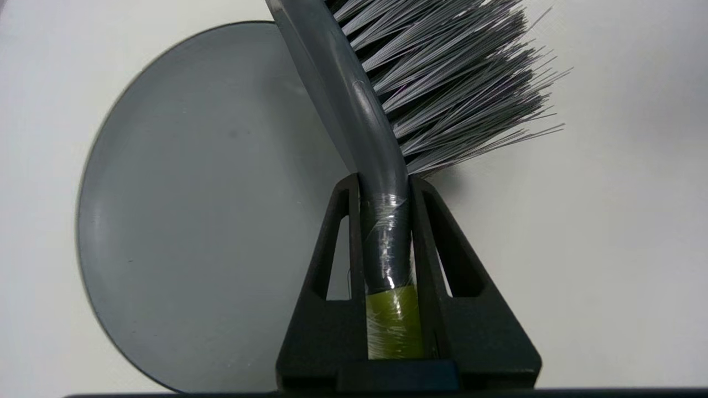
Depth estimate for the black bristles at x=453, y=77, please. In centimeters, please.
12.9 centimeters
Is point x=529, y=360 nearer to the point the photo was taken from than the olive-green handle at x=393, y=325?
yes
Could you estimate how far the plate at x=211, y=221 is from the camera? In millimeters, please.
232 millimeters
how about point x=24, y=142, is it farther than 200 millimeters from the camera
yes
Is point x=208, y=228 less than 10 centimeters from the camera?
no
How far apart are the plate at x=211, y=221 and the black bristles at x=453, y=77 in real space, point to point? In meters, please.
0.176 meters
